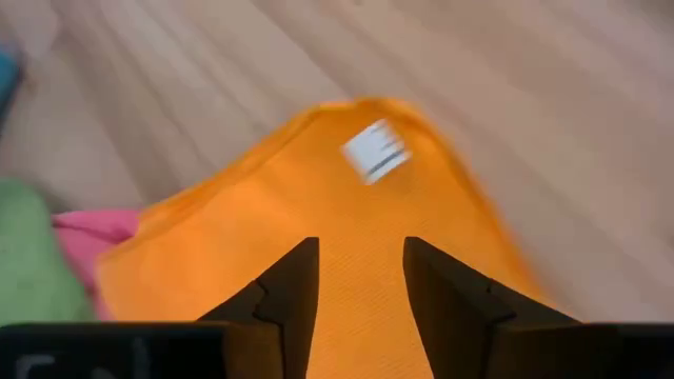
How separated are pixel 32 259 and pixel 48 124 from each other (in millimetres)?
134

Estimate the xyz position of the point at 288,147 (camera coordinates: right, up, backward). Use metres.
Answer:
(-0.024, 0.024, -0.185)

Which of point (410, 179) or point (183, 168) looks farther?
point (183, 168)

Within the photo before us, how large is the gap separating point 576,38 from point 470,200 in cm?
9.1

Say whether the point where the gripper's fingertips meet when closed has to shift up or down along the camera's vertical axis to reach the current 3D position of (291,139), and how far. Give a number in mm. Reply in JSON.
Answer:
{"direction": "up", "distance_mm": 47}

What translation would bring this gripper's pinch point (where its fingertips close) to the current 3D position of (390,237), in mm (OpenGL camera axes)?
(17, -4, -58)

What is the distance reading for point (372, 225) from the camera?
0.169 meters

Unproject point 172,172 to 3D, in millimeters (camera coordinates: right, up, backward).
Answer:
(-108, 13, -229)

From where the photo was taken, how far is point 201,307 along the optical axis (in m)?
0.173

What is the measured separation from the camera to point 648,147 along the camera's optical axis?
145 mm

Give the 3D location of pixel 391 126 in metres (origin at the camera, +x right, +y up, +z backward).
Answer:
(0.031, 0.034, -0.180)

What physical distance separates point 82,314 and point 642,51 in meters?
0.306

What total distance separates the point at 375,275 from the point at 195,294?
0.306ft

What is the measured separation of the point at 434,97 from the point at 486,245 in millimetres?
80

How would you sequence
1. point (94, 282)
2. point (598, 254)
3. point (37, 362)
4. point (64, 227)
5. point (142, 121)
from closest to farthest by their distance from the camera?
1. point (37, 362)
2. point (598, 254)
3. point (94, 282)
4. point (64, 227)
5. point (142, 121)

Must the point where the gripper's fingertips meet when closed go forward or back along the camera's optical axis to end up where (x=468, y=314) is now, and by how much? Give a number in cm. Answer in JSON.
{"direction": "back", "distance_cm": 4.2}

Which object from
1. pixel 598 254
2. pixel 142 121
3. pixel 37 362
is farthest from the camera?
pixel 142 121

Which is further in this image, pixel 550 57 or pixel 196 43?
pixel 196 43

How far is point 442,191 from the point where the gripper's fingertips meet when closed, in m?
0.076

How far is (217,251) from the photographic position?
0.181 metres

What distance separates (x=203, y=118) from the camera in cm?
22.6

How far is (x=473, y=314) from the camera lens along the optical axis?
6.5 cm

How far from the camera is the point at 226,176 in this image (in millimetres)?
191

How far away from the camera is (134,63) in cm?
25.5

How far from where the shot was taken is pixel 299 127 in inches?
7.31

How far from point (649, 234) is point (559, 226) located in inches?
1.27

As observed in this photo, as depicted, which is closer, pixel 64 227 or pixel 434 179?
pixel 434 179
